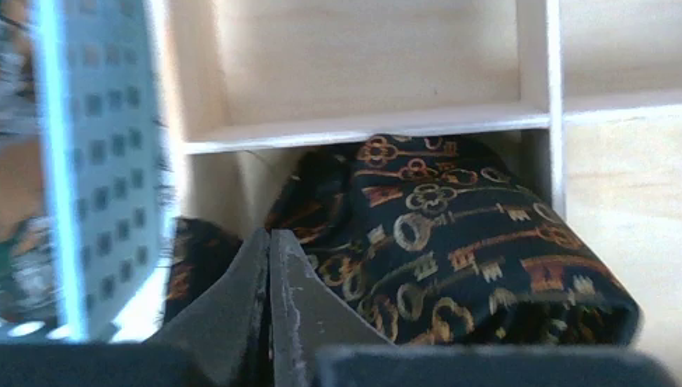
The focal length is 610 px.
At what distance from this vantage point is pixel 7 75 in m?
0.23

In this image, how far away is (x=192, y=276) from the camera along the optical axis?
0.18 meters

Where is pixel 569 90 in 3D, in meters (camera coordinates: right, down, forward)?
(0.077, -0.035, 0.214)

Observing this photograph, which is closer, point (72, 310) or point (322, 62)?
point (72, 310)

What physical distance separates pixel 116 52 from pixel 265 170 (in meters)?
0.07

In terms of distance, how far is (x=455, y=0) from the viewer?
8.26 inches

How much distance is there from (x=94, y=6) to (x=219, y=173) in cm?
6.7

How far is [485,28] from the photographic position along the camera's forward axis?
0.21 m

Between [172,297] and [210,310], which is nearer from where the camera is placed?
[210,310]

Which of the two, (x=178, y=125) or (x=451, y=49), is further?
(x=451, y=49)

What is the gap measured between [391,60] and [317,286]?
13.1 cm

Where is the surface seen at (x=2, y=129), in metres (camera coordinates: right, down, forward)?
(-0.103, -0.019, 0.172)

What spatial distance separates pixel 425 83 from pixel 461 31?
0.070ft

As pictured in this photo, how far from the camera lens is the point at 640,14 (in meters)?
0.21

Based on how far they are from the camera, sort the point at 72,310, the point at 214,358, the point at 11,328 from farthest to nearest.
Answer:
the point at 11,328 > the point at 72,310 > the point at 214,358

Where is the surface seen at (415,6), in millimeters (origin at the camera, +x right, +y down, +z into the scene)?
(25, -65, 211)

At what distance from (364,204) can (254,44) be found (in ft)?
0.28

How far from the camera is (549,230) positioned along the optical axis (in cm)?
15.5

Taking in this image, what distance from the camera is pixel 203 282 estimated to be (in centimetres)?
18.8

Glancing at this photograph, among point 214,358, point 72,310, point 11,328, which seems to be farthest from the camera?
point 11,328

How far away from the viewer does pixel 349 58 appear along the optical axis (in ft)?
0.71

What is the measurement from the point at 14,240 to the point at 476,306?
0.414 feet

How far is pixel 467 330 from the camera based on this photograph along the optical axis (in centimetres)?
14.4
